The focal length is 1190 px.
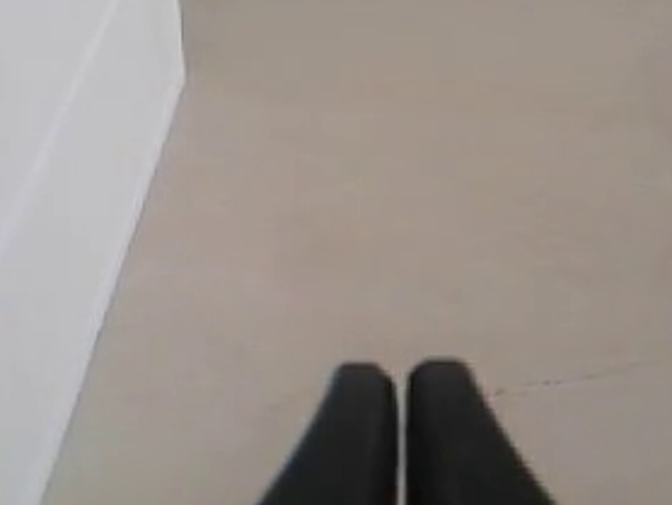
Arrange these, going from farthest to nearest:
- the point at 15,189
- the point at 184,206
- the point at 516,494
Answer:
the point at 184,206 > the point at 15,189 > the point at 516,494

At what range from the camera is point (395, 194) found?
401mm

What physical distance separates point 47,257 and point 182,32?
0.204 metres

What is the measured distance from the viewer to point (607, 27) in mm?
490

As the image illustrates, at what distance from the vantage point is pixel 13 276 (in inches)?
10.95

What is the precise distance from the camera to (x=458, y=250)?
377mm

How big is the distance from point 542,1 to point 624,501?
0.874 feet

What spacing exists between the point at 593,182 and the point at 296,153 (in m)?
0.104

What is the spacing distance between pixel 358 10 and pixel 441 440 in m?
0.416

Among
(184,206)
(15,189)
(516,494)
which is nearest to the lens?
(516,494)

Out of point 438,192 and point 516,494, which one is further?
point 438,192

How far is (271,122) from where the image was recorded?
43.4 centimetres

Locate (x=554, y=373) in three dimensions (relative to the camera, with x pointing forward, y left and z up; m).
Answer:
(0.337, -0.062, -0.034)

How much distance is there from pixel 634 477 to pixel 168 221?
168 mm

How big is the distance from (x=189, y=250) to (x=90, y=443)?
80 millimetres

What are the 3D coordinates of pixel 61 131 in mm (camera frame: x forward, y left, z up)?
(307, 70, 31)

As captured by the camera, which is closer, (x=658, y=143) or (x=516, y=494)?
(x=516, y=494)

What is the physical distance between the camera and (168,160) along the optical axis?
1.361ft

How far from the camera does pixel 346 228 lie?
1.267 ft

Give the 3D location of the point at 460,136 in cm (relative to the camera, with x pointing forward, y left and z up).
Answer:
(42.7, -4.5, 4.2)

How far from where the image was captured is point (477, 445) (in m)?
0.099

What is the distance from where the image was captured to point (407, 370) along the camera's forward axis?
13.28 inches

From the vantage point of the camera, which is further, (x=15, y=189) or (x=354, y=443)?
(x=15, y=189)
